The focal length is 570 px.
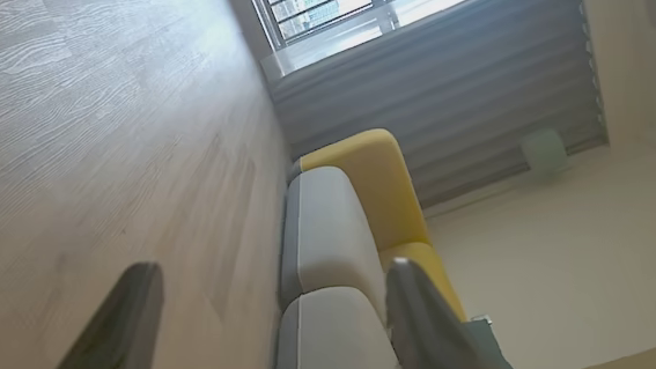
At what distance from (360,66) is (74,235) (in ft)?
9.379

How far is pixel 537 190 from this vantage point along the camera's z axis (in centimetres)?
372.2

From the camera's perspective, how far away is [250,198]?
2216mm

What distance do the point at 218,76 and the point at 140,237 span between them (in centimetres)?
134.3

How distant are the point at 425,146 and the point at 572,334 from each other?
5.328 feet

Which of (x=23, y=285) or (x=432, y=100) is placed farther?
(x=432, y=100)

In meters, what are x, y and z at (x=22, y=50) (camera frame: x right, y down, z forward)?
(-0.559, -0.246, 1.014)

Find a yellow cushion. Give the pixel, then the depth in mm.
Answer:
[375,181], 3048 mm

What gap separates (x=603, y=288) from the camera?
108.60 inches

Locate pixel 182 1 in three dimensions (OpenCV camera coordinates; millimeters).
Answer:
(-588, -732, 2283)

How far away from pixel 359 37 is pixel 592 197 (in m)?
1.701

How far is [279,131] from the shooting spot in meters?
3.405

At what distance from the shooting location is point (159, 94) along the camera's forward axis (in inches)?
64.03

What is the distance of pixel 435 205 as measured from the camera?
13.034ft

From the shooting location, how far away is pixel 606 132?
371.0 cm

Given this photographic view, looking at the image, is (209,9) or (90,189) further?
(209,9)

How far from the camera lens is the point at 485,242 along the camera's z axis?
344.2cm
